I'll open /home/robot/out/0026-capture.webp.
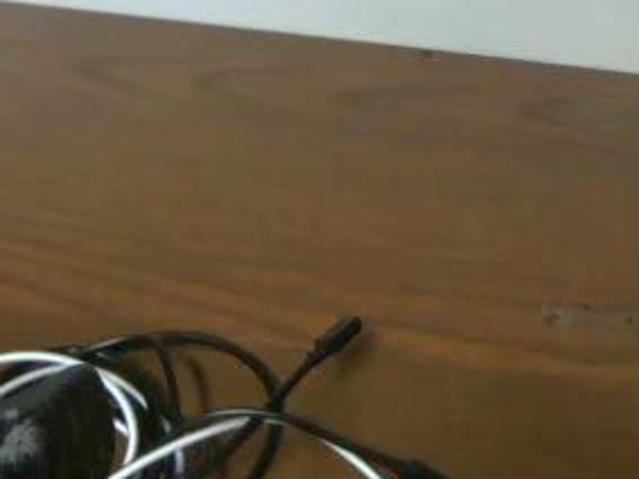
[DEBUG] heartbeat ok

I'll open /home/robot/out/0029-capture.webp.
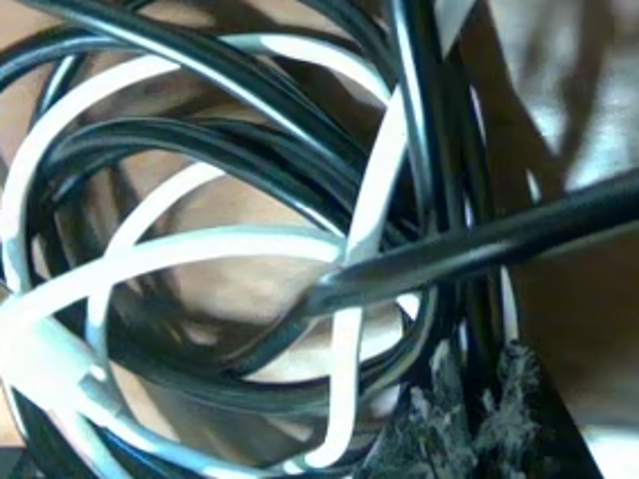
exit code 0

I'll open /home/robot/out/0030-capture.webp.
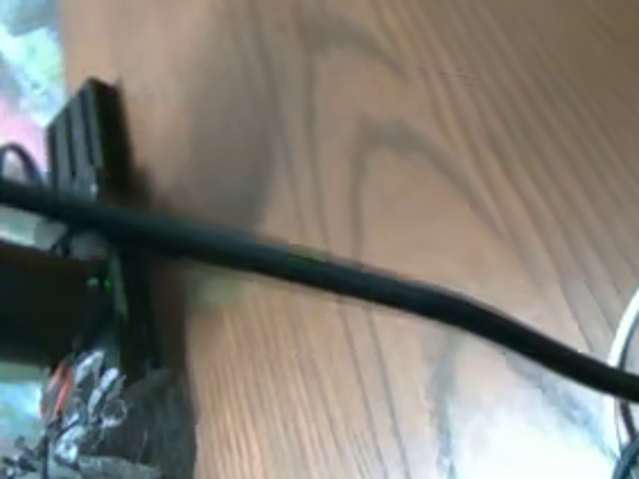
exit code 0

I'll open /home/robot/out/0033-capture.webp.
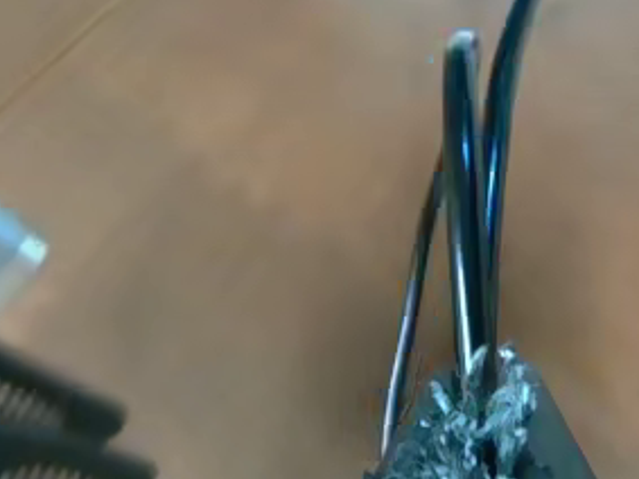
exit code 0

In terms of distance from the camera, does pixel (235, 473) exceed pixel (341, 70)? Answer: no
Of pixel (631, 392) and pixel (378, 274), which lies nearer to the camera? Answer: pixel (631, 392)
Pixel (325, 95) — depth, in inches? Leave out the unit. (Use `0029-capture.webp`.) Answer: 3.9
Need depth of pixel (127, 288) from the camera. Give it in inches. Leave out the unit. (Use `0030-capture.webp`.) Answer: 18.0
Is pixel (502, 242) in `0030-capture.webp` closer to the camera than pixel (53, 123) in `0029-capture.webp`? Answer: no
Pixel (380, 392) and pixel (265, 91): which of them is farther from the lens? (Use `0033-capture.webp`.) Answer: pixel (265, 91)
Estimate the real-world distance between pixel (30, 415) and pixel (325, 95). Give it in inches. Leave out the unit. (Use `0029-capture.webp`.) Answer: 3.3
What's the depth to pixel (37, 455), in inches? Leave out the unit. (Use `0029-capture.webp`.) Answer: 5.6
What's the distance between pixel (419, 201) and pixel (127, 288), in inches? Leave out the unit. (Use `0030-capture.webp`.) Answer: 8.0
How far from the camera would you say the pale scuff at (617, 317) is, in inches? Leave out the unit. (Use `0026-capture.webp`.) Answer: 13.3
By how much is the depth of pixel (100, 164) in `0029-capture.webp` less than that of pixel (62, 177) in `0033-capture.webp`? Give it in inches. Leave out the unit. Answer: 27.3
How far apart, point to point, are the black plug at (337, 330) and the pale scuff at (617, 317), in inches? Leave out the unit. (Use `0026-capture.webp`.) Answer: 5.4
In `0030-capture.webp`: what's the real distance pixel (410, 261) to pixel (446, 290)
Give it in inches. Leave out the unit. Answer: 1.1
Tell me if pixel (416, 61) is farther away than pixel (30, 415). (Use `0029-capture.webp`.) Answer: no
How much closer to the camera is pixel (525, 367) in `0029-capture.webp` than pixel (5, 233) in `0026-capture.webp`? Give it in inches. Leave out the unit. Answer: 13.2
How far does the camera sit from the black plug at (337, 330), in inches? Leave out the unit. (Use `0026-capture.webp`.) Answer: 12.3
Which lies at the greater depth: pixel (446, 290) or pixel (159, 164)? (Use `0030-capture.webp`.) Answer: pixel (159, 164)
